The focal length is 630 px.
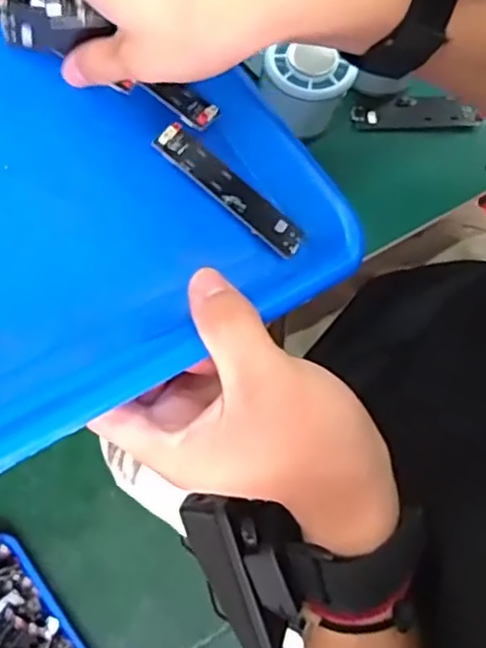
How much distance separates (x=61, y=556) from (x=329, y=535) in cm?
91.1

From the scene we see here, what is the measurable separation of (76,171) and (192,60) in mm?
84

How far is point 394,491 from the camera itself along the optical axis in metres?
0.292

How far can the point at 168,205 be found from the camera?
1.046 feet

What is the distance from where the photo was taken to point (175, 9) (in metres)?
0.254

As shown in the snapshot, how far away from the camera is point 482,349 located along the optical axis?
40.5 centimetres

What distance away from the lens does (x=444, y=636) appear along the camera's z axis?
0.960ft

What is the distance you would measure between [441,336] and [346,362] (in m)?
0.072

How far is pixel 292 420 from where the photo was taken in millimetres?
262

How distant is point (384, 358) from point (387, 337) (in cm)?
2.5

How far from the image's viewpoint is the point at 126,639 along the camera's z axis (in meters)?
1.103

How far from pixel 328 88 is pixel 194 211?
0.129m

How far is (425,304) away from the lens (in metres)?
0.485

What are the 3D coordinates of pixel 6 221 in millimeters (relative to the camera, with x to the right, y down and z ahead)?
(-112, -49, 282)

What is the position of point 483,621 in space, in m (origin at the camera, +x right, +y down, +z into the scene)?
(0.083, 0.103, 0.272)

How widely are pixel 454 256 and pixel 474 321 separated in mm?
151

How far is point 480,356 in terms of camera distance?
400mm

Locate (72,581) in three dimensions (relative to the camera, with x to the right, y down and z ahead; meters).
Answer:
(-0.286, 0.407, 1.083)
